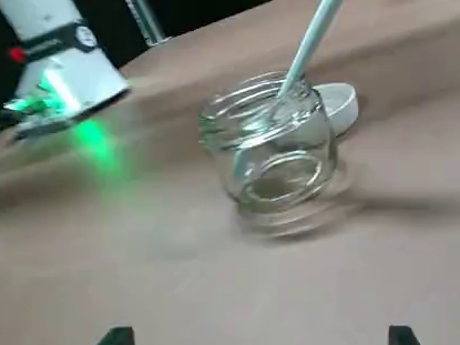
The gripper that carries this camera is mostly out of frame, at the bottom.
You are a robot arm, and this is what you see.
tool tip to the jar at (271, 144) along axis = 118 mm
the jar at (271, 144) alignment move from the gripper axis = 3 mm left / 63 mm up
